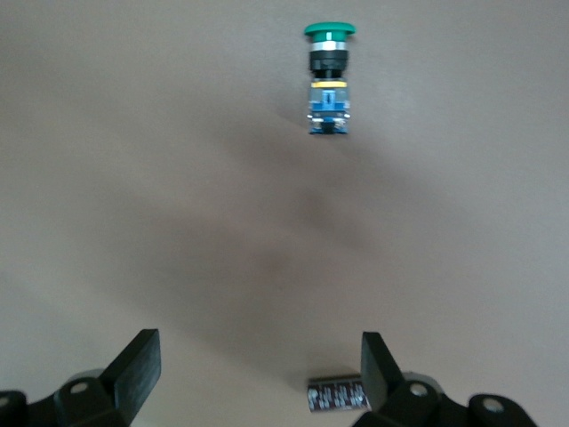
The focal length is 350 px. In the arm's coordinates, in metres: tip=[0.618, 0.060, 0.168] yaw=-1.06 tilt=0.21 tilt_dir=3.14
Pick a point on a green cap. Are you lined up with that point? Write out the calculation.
Green cap: at (323, 31)
Going straight down, the gripper lands at: (291, 226)
Error right in the image ≈ 0.026 m
Error up in the image ≈ 0.159 m
Image right, in the arm's axes = (cos(yaw), sin(yaw)) = (cos(-1.06), sin(-1.06)) = (0.489, -0.872)
Image up, in the arm's axes = (-sin(yaw), cos(yaw)) = (0.872, 0.489)
Move = error right × image right + error up × image up = 0.026 × (0.489, -0.872) + 0.159 × (0.872, 0.489) = (0.151, 0.055) m
Goal = tip + move = (0.618, 0.060) + (0.151, 0.055) = (0.769, 0.115) m
Length of the move = √(0.151² + 0.055²) = 0.161 m
Lined up (within 0.02 m)? 0.161 ≥ 0.02, so no
